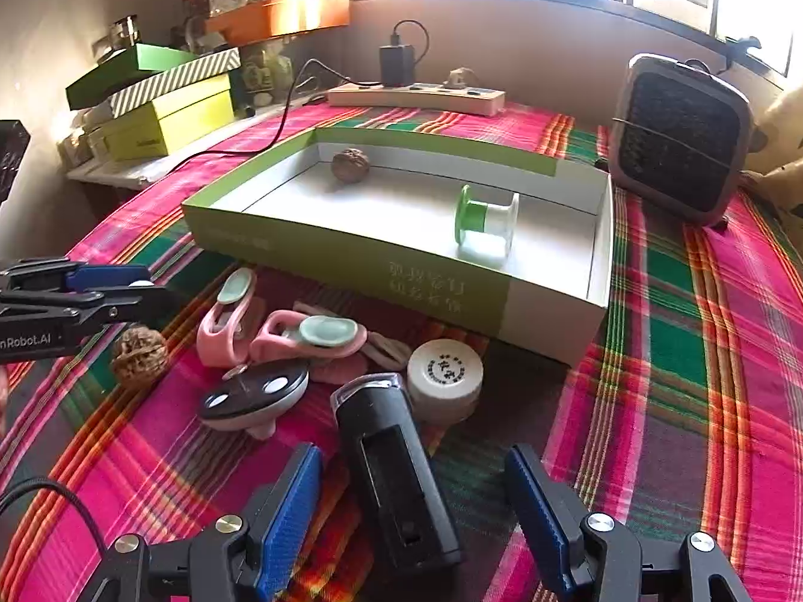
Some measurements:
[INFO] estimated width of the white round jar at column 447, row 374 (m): 0.026
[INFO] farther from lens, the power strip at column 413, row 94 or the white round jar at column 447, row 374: power strip
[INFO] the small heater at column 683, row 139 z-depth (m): 0.188
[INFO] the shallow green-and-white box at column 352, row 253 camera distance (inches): 6.0
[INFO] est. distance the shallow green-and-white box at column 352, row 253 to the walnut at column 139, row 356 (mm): 107
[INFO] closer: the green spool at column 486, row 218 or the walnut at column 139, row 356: walnut
